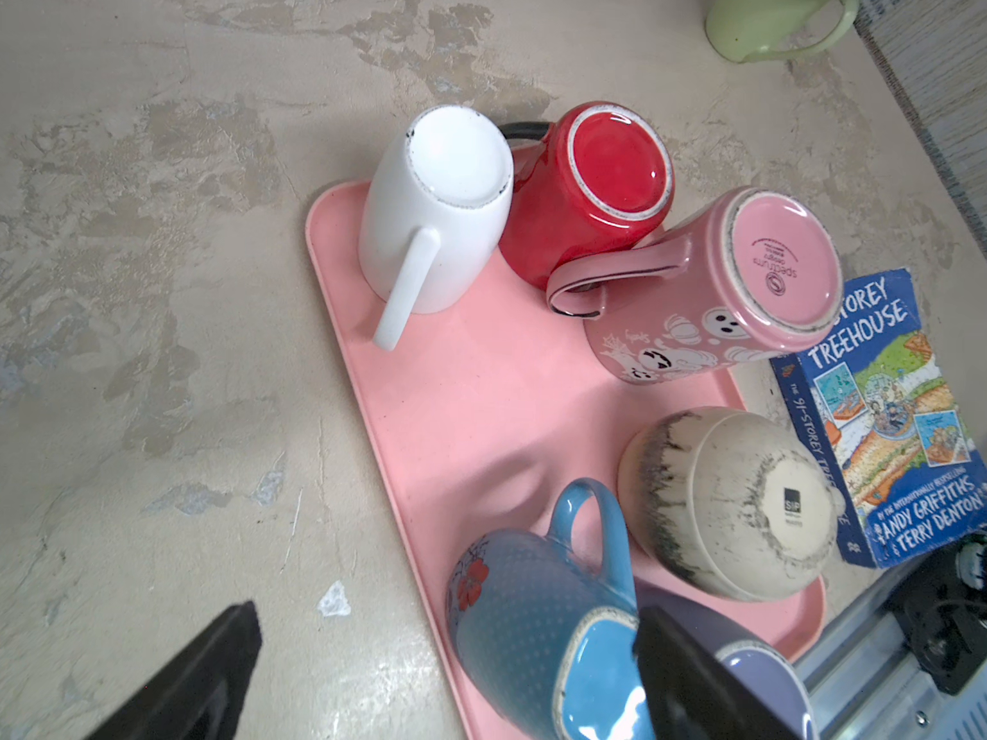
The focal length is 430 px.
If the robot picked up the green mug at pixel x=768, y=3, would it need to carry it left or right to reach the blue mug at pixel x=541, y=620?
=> Left.
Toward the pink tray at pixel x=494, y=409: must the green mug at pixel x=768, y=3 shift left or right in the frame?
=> Left.
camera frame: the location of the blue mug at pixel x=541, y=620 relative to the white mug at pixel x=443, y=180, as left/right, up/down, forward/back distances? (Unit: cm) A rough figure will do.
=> 4 cm right, 18 cm down, 2 cm back.
